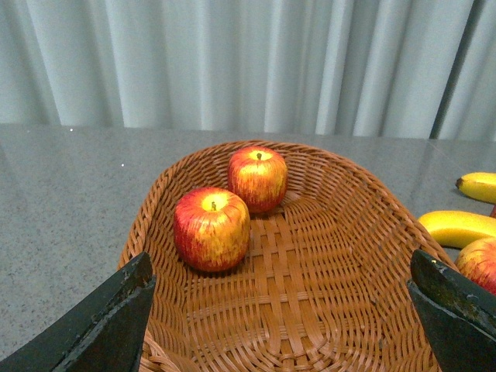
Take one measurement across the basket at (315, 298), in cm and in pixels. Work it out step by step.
True span: about 23.9 cm
Edge pixels: (121, 255), (448, 256)
Span in the image = sqrt((448 - 121)^2 + (256 - 255)^2) = 327 px
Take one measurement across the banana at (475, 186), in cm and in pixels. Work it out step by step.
True span: about 3.7 cm
Edge pixels: (475, 172), (475, 198)
Span in the image = 198 - 172 = 26 px
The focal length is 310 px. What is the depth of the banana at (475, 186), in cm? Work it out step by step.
Depth = focal length * true span / span in the image = 310 * 3.7 / 26 = 44.1 cm
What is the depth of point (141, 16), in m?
0.567
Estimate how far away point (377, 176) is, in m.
0.492
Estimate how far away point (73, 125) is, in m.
0.666
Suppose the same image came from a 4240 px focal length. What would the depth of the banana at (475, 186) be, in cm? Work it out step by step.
Depth = focal length * true span / span in the image = 4240 * 3.7 / 26 = 603.4 cm
